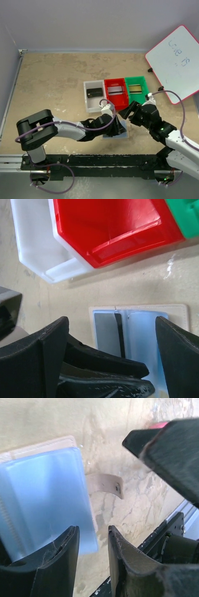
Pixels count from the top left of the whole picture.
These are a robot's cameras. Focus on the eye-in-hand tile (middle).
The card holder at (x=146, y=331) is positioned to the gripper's right.
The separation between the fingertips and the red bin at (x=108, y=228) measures 5.9 inches.
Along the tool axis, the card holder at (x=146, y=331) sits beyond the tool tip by 1.2 inches.
